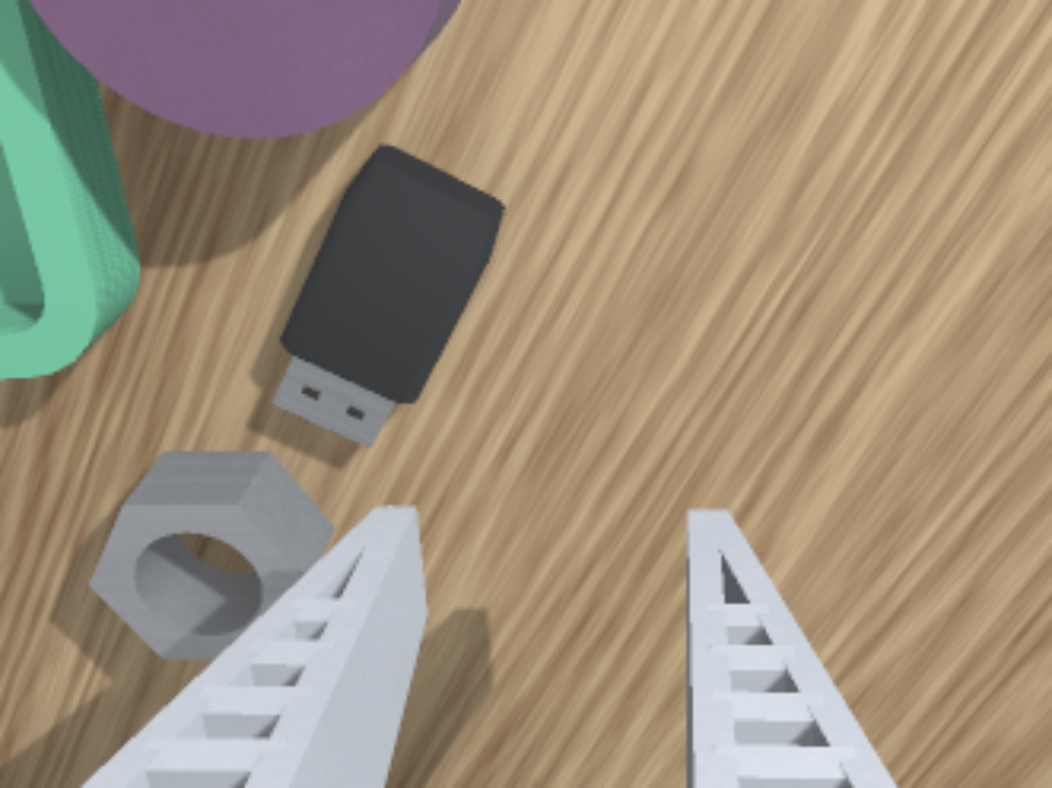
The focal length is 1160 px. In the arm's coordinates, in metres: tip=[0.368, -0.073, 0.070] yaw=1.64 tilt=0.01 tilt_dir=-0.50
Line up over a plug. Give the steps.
Plug: pixel (386, 293)
Going straight down, the gripper lands at: (576, 422)
Error right in the picture ≈ -0.021 m
Error up in the picture ≈ 0.023 m
Picture right, in the arm's axes = (cos(yaw), sin(yaw)) = (cos(1.64), sin(1.64)) = (-0.069, 0.998)
Picture up, in the arm's axes = (-sin(yaw), cos(yaw)) = (-0.998, -0.069)
Move = error right · picture right + error up · picture up = -0.021 · (-0.069, 0.998) + 0.023 · (-0.998, -0.069) = (-0.022, -0.023) m
Target = tip + move = (0.368, -0.073) + (-0.022, -0.023) = (0.346, -0.096) m
Distance to move = √((-0.022)² + (-0.023)²) = 0.032 m
Lined up already (within 0.02 m)? 0.032 ≥ 0.02, so no
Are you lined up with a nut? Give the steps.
Nut: pixel (189, 586)
Going straight down, the gripper lands at: (576, 422)
Error right in the picture ≈ -0.055 m
Error up in the picture ≈ -0.024 m
Picture right, in the arm's axes = (cos(yaw), sin(yaw)) = (cos(1.64), sin(1.64)) = (-0.069, 0.998)
Picture up, in the arm's axes = (-sin(yaw), cos(yaw)) = (-0.998, -0.069)
Move = error right · picture right + error up · picture up = -0.055 · (-0.069, 0.998) + (-0.024) · (-0.998, -0.069) = (0.028, -0.053) m
Target = tip + move = (0.368, -0.073) + (0.028, -0.053) = (0.396, -0.126) m
Distance to move = √(0.028² + (-0.053)²) = 0.060 m
Lined up (within 0.02 m)? 0.060 ≥ 0.02, so no
